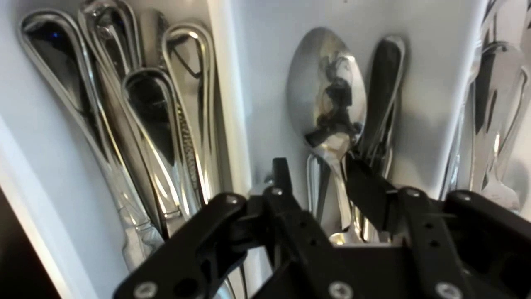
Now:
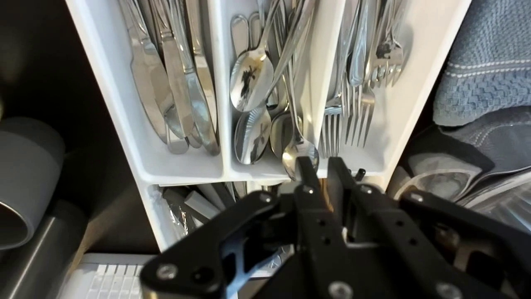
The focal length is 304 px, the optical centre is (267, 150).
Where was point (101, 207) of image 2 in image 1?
out of view
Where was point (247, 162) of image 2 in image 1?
out of view
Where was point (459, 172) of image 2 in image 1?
out of view
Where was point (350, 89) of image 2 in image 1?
hidden
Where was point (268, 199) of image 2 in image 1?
on the gripper
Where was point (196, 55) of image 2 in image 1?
hidden
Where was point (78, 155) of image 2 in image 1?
out of view
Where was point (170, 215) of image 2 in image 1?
out of view
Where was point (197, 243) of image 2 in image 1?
on the gripper
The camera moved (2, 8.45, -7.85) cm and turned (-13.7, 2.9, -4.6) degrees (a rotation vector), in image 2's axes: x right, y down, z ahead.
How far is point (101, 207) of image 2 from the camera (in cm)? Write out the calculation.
Same point in image 1: out of view, so can't triangulate
Depth by eye ≈ 40.9 cm
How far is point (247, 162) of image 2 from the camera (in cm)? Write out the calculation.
Same point in image 1: out of view, so can't triangulate
Depth by eye ≈ 32.5 cm
